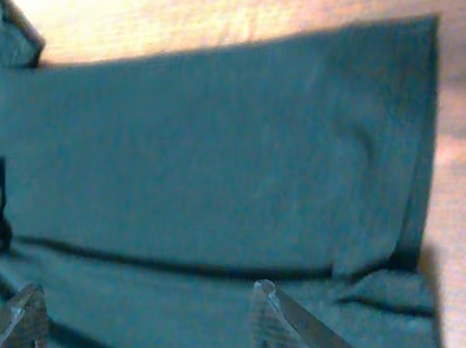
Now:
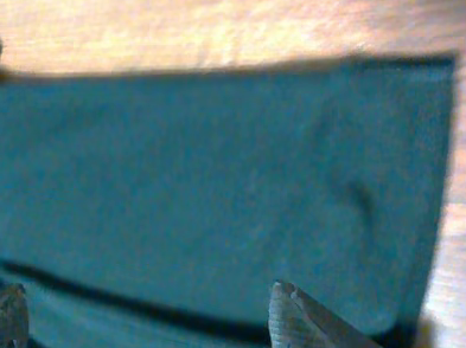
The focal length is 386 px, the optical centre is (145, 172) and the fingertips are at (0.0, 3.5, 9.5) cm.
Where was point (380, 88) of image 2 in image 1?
[374, 45]
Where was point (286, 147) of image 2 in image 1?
[295, 101]
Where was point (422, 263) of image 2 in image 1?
[420, 190]
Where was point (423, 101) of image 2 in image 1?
[411, 52]
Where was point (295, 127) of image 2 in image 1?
[303, 83]
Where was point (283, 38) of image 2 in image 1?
[293, 16]
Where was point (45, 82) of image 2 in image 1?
[82, 68]
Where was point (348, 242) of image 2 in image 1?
[352, 179]
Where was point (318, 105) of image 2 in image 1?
[322, 62]
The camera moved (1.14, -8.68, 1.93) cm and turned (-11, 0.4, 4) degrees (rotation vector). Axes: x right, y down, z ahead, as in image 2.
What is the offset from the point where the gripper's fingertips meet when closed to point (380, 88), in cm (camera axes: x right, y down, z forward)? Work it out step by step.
Match in image 1: (374, 45)
Lens distortion: small
With the camera's turn undone = (374, 45) rotated by (11, -0.4, -4) degrees = (378, -61)
Shift in y = -61 - 88 = -149 px
Pixels from centre = -61 - 172 = -233 px
Depth = (focal length · move down - pixels from centre · move ahead) / shift = (386 · (-8.68) - (-233) · 1.93) / (-149) = (-3350.48 - (-449.69)) / (-149) = -2900.79 / (-149) = 19.5 cm
Right of the camera = (x - centre x) · depth / focal length = (380 - 145) · 19.5 / 386 = 11.9 cm
Down from the camera = (y - centre y) · depth / focal length = (88 - 172) · 19.5 / 386 = -4.2 cm
Offset = (right, down, depth) - fingertips = (11.9, -4.2, 19.5) - (0.0, 3.5, 9.5) = (11.9, -7.7, 10.0) cm
Between the fingers? no
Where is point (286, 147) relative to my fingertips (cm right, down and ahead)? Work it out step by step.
Match in image 1: (295, 101)
Lens distortion: small
With the camera's turn undone = (295, 101) rotated by (11, -0.4, -4) degrees = (292, 10)
Shift in y = 10 - 147 = -137 px
Pixels from centre = 10 - 172 = -162 px
Depth = (focal length · move down - pixels from centre · move ahead) / shift = (386 · (-8.68) - (-162) · 1.93) / (-137) = (-3350.48 - (-312.66)) / (-137) = -3037.82 / (-137) = 22.2 cm
Right of the camera = (x - centre x) · depth / focal length = (286 - 145) · 22.2 / 386 = 8.1 cm
Down from the camera = (y - centre y) · depth / focal length = (147 - 172) · 22.2 / 386 = -1.4 cm
Offset = (right, down, depth) - fingertips = (8.1, -1.4, 22.2) - (0.0, 3.5, 9.5) = (8.1, -4.9, 12.7) cm
Between the fingers? no
